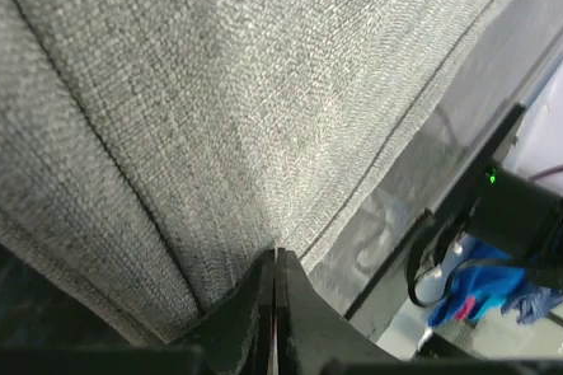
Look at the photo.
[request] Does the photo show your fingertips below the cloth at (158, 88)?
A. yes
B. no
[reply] A.
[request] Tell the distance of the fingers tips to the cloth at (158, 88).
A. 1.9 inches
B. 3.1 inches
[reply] B.
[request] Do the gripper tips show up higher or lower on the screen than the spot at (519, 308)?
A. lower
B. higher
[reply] B.
